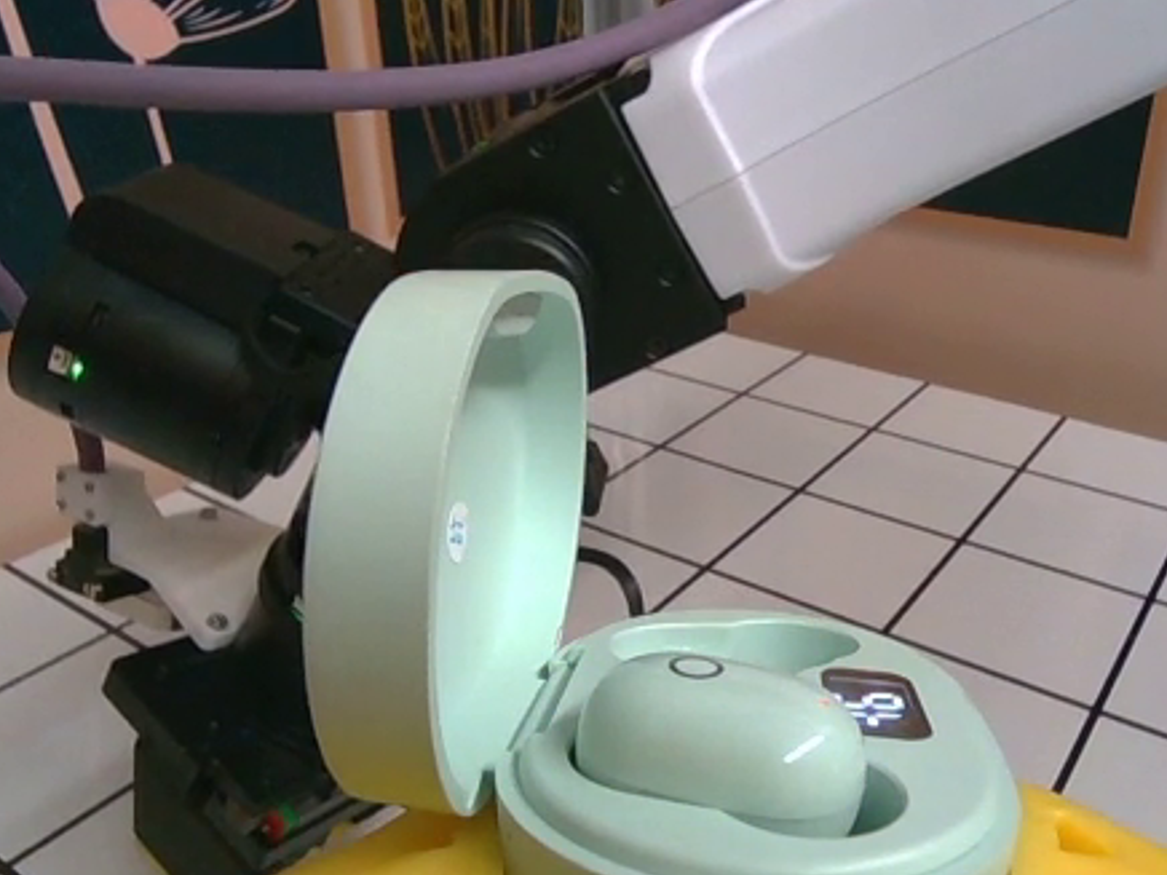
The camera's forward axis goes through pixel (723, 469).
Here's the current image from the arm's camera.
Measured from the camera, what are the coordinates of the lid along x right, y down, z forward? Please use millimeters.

(-16, -7, 66)

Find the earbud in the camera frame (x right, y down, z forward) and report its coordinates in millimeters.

(1, 18, 70)

